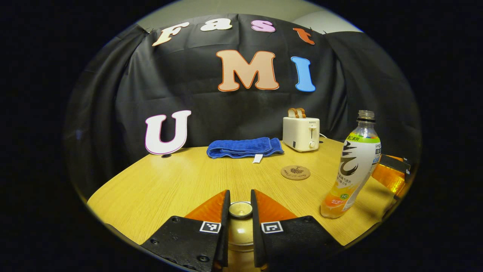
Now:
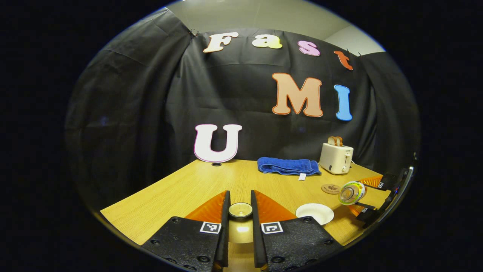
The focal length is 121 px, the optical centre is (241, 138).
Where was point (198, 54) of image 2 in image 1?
[148, 49]
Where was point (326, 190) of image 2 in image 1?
[287, 175]
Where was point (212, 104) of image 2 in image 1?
[159, 94]
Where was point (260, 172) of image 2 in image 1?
[210, 158]
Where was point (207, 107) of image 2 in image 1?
[155, 98]
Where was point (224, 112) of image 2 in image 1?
[171, 99]
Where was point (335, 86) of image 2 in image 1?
[292, 58]
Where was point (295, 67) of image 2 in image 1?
[245, 43]
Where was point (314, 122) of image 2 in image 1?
[270, 96]
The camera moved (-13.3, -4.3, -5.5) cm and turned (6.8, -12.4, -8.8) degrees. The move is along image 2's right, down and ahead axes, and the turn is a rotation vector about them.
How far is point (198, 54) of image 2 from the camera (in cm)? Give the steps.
Match in image 1: (148, 49)
Lens distortion: too large to triangulate
Depth by eye ~ 70.9 cm
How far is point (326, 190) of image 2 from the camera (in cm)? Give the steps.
Match in image 1: (287, 175)
Lens distortion: too large to triangulate
Depth by eye ~ 30.8 cm
